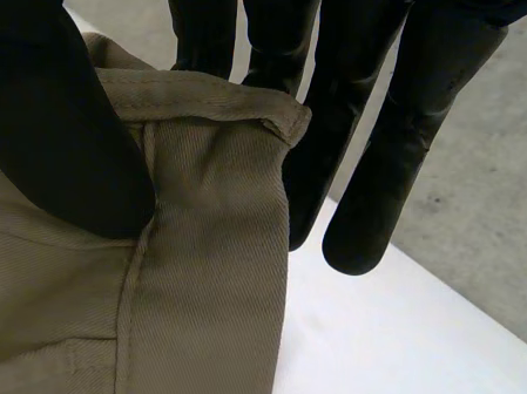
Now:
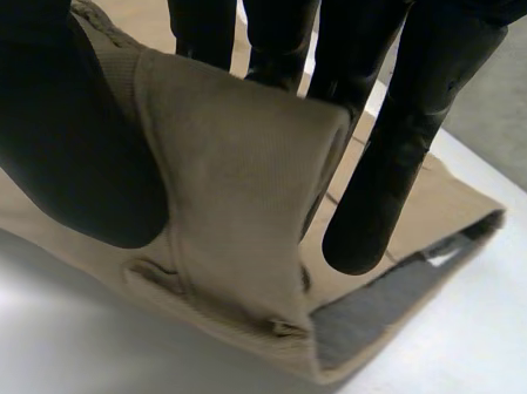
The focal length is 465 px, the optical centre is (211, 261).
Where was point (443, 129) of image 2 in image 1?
hidden
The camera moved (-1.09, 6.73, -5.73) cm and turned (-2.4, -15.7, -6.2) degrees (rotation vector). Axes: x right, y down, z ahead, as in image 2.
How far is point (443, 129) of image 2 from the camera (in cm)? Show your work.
Same point in image 1: hidden, so can't triangulate
Estimated depth: about 64.2 cm
